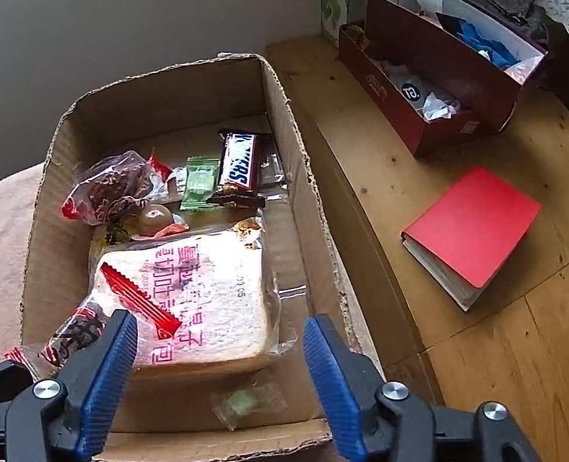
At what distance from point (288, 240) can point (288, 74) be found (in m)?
0.563

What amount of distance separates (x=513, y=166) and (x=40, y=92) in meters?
0.968

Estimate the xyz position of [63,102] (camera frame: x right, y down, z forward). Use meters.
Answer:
(-0.475, -0.289, 0.654)

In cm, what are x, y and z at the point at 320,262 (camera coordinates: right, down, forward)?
(1.9, 1.7, 19.4)

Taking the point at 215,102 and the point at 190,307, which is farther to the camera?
the point at 215,102

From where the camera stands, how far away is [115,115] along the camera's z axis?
10.52 inches

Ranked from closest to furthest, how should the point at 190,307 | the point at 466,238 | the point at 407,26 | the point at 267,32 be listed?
the point at 190,307 < the point at 466,238 < the point at 407,26 < the point at 267,32

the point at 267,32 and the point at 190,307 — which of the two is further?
the point at 267,32

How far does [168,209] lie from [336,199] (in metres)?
0.383

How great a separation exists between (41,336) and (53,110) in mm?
698

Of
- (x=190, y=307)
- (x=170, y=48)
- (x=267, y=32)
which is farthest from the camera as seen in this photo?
(x=267, y=32)

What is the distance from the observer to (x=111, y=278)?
0.572 feet

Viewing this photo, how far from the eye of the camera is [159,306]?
0.170 meters

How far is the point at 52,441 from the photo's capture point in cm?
5.5

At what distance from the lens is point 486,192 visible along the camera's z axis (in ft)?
1.698

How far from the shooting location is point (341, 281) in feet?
0.552

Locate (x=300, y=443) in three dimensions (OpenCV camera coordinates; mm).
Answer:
(10, 91, 137)

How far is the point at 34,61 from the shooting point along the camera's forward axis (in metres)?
0.540

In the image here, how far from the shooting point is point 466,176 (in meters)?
0.549

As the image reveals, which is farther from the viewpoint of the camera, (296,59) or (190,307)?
(296,59)

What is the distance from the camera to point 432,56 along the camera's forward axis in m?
0.525

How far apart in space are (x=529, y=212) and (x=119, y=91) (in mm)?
568

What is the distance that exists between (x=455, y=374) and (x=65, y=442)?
494 mm
